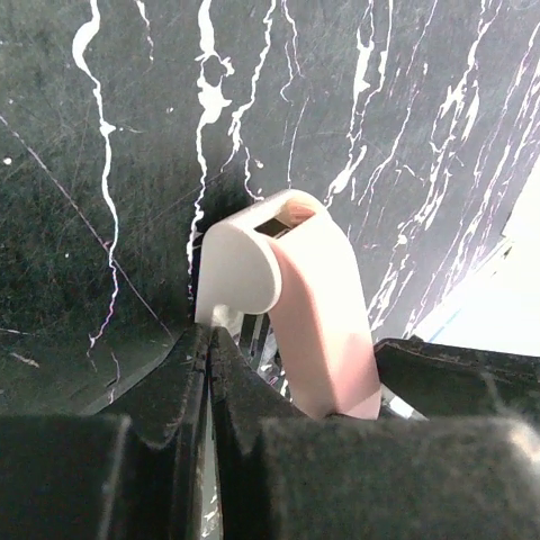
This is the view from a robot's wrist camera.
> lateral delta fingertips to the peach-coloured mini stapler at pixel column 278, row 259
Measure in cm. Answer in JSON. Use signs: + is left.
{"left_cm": -1.8}
